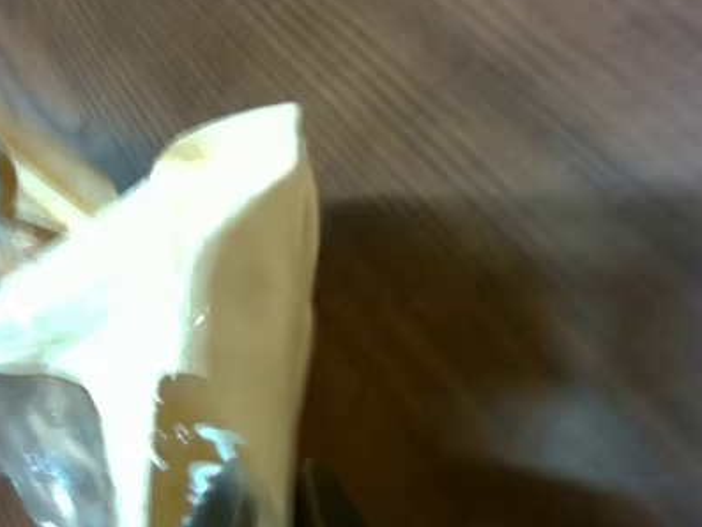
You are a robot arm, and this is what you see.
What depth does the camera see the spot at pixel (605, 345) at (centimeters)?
11.0 centimeters

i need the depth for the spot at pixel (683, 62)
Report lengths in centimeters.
11.1 centimeters

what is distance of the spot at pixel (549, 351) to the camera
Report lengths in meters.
0.113 meters

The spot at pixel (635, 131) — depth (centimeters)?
11.3 centimeters

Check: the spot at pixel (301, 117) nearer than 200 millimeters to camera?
yes

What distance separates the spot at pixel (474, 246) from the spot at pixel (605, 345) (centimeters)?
3.0 centimeters

